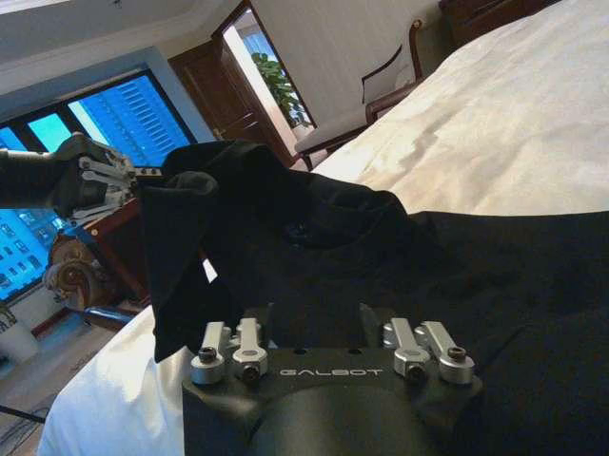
The spot at pixel x=29, y=367 sits 3.48 metres from the camera.
In this image, the depth of the spot at pixel x=456, y=158 is roughly 0.50 metres.
The spot at pixel x=104, y=37 is farther from the camera than the spot at pixel x=589, y=51 by 3.54 metres.
